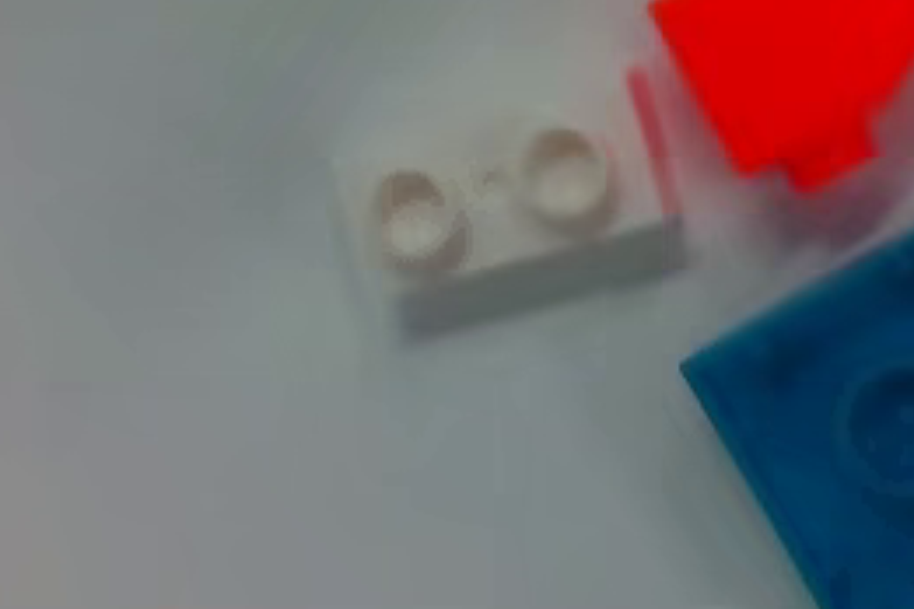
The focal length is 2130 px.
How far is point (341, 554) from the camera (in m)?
0.221
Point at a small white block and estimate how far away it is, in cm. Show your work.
Position in the image: (516, 197)
Edges: (350, 230), (662, 148)
Span in the image = √((662 - 350)² + (230 - 148)²) = 323 px
True span ≈ 3.2 cm
Distance = focal length × true span / span in the image = 2130 × 3.2 / 323 = 21.1 cm
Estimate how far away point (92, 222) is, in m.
0.223
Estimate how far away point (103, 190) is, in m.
0.223
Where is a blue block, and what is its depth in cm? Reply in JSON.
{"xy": [898, 414], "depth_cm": 20.1}
